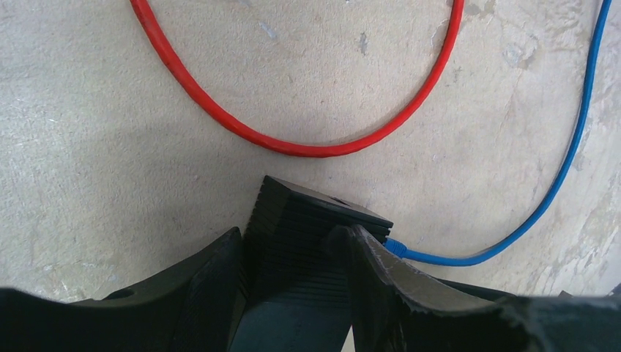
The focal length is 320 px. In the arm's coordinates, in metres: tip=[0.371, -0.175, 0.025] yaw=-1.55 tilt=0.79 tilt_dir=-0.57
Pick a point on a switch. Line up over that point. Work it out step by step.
Switch: at (307, 220)
Spot straight below the gripper: (298, 230)
Offset right in the image ≈ 0.000 m
Offset up in the image ≈ 0.007 m
Image right, in the arm's axes = (cos(yaw), sin(yaw)) = (cos(-1.55), sin(-1.55)) = (0.021, -1.000)
Image up, in the arm's axes = (-sin(yaw), cos(yaw)) = (1.000, 0.021)
Move = offset right × image right + offset up × image up = 0.000 × (0.021, -1.000) + 0.007 × (1.000, 0.021) = (0.007, 0.000) m
Goal = tip + move = (0.371, -0.175) + (0.007, 0.000) = (0.378, -0.175) m
Length of the move = √(0.007² + 0.000²) = 0.007 m
Lined up before the move (within 0.02 m)? 0.007 < 0.02, so yes
